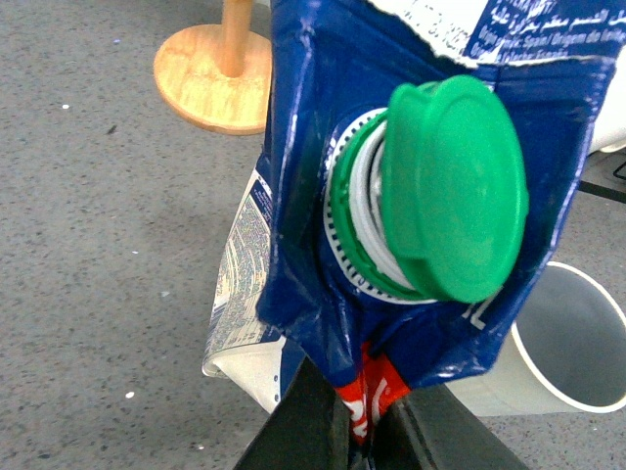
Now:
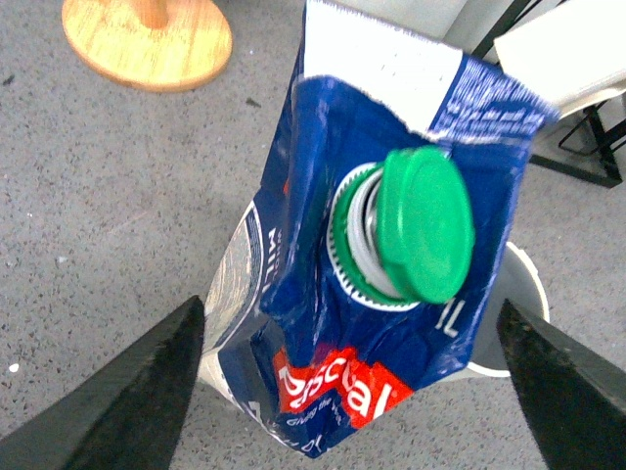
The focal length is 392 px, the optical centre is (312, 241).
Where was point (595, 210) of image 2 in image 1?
out of view
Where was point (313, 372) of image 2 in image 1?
moved
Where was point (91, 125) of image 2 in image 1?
[182, 168]
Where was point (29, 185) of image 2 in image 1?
[133, 225]
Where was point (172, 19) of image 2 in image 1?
[247, 67]
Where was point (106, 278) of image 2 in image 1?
[203, 311]
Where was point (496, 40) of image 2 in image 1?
hidden
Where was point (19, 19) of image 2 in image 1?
[117, 74]
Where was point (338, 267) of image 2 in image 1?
moved
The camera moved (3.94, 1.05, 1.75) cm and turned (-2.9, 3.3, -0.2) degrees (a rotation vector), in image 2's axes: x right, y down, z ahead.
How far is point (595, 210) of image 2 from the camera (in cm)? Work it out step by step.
In image 1: out of view, so can't triangulate
Depth by eye ≈ 43.4 cm
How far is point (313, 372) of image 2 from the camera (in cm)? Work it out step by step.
In image 1: it moved, so can't triangulate
Depth by eye ≈ 8.3 cm
